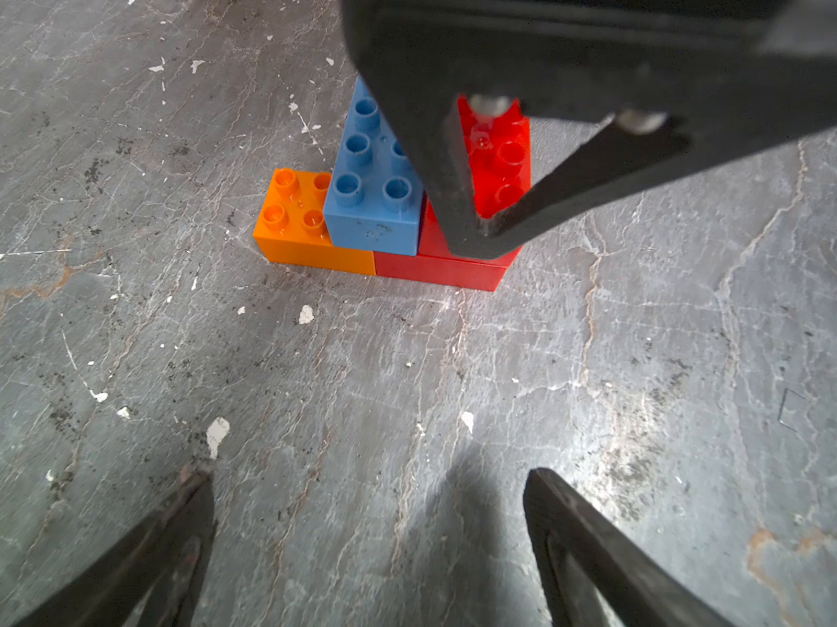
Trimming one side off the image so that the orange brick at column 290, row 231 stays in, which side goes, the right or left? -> right
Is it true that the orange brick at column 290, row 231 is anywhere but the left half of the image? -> no
